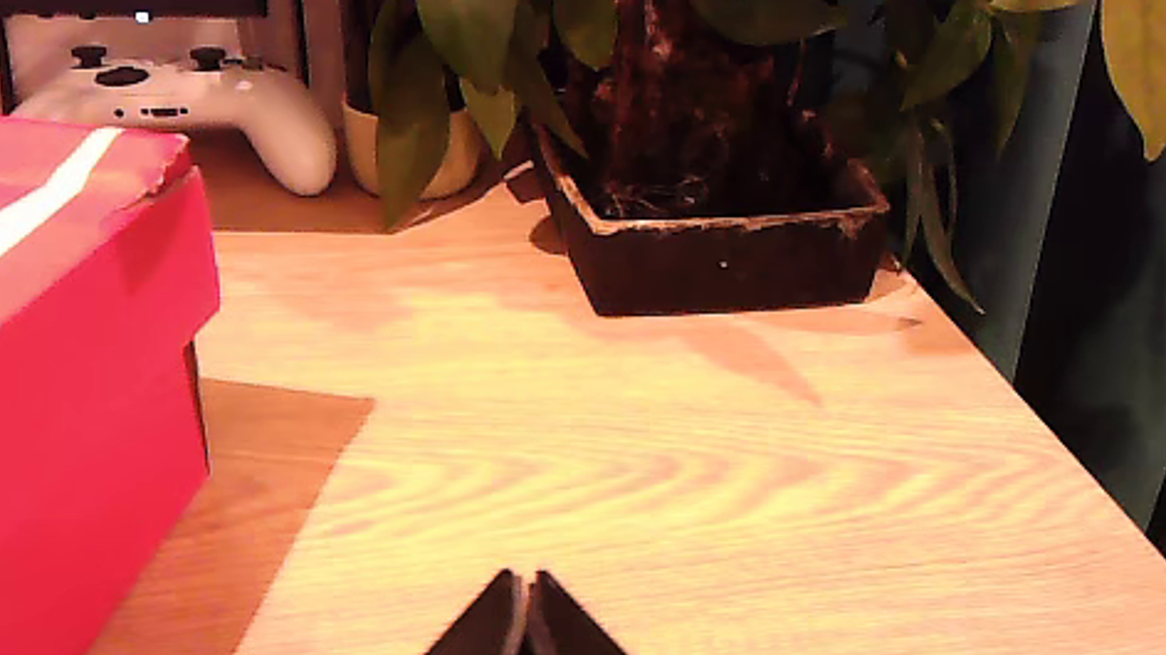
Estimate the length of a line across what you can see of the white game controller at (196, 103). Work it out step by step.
Actual span ≈ 13.4 cm
Edges: (73, 70), (335, 142)
Span in pixels = √((335 − 73)² + (142 − 70)²) = 272 px
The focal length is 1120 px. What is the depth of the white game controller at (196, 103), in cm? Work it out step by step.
Depth = focal length × actual span ÷ span in pixels = 1120 × 13.4 ÷ 272 = 55.2 cm
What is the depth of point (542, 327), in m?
0.45
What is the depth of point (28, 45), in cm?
56.1
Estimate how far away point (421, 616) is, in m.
0.31
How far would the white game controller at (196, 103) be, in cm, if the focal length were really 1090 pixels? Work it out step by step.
Depth = focal length × actual span ÷ span in pixels = 1090 × 13.4 ÷ 272 = 53.7 cm
